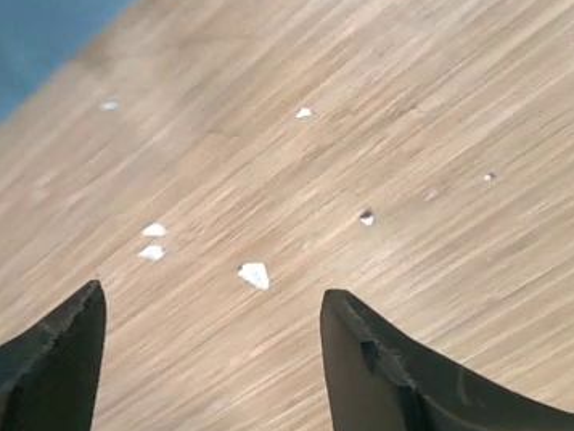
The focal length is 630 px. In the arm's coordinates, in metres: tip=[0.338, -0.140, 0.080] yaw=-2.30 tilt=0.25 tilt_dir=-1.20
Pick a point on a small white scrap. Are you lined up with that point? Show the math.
Small white scrap: at (253, 270)
Where the gripper would land: (195, 149)
Gap right in the picture ≈ 0.020 m
Gap up in the picture ≈ -0.056 m
Picture right, in the arm's axes = (cos(yaw), sin(yaw)) = (cos(-2.30), sin(-2.30)) = (-0.666, -0.746)
Picture up, in the arm's axes = (-sin(yaw), cos(yaw)) = (0.746, -0.666)
Move = gap right * picture right + gap up * picture up = 0.020 * (-0.666, -0.746) + (-0.056) * (0.746, -0.666) = (-0.055, 0.022) m
New position = tip + move = (0.338, -0.140) + (-0.055, 0.022) = (0.283, -0.118) m
Length of the move = sqrt((-0.055)^2 + 0.022^2) = 0.059 m
Lined up (within 0.02 m)? 0.059 >= 0.02, so no
